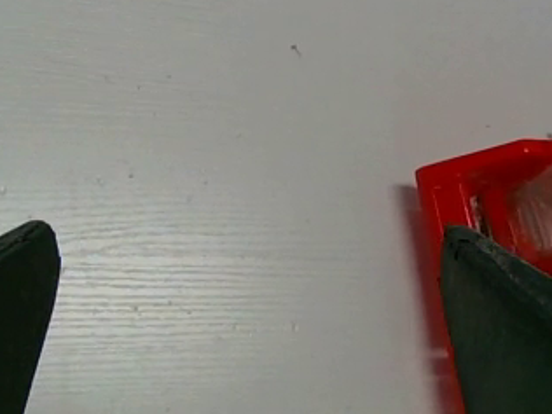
Point (537, 109) vs point (130, 208): is the first one nearer the camera?
Answer: no
What's the distance from my viewpoint to point (261, 241)? Tell me briefly.
Answer: Point (261, 241) sits about 0.402m away.
Check: point (248, 336) nearer than 0.3m to camera?
Answer: no
point (397, 81) further than 0.3m from cam
Answer: yes
How far off is point (109, 34) from point (397, 81)? Tell me briefly.
Answer: About 0.195m, straight-line.
What is the depth value of point (109, 34)? Tell me briefly.
Answer: Estimated at 0.400m.
Tell me the distance from the viewpoint to point (213, 175). Tell me briefly.
Answer: 0.402m.
